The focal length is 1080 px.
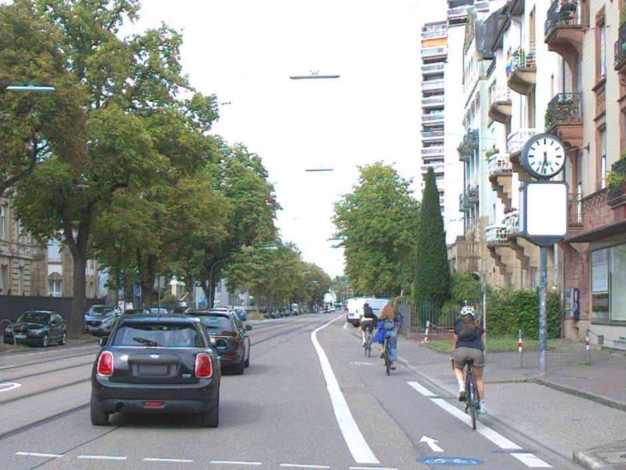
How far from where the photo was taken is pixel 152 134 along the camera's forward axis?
168 feet

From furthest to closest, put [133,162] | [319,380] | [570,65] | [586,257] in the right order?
[133,162] → [570,65] → [586,257] → [319,380]

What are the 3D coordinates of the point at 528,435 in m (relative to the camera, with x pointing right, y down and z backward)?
(2.86, 2.53, -14.22)

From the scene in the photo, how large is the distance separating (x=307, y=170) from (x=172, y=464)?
5434 cm

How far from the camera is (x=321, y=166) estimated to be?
6470cm

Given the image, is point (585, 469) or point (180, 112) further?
point (180, 112)

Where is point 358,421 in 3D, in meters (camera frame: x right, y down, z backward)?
(0.65, 2.53, -15.26)

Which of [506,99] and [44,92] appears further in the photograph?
[506,99]

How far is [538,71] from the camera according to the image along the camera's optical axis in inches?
1895

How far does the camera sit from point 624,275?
33867mm

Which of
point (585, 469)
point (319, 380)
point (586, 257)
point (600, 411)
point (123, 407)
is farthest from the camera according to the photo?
point (586, 257)

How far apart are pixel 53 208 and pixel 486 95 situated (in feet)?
99.5

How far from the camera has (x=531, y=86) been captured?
50145 millimetres

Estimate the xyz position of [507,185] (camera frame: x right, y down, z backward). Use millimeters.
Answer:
(10061, -2419, -56168)

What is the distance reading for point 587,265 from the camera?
39.3 metres

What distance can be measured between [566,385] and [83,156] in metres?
28.6

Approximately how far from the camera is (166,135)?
2056 inches

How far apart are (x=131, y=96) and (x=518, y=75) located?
17.6m

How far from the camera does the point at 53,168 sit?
47.9m

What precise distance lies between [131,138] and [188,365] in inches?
1362

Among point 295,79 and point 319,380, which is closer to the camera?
point 319,380

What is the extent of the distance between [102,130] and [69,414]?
3327 cm

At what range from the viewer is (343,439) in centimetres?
1313
